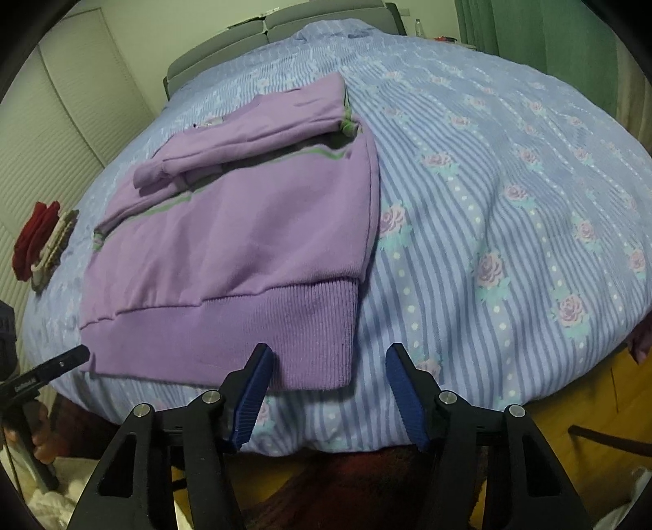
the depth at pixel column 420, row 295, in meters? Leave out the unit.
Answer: 0.117
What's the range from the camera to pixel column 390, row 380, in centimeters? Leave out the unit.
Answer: 10.4
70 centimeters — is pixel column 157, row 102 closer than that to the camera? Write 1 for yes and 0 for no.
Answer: 0
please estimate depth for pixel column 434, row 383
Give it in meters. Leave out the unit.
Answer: 0.081
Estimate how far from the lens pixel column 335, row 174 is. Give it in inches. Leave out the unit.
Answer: 6.0
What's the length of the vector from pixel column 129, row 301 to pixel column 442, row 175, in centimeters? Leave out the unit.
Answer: 24.4
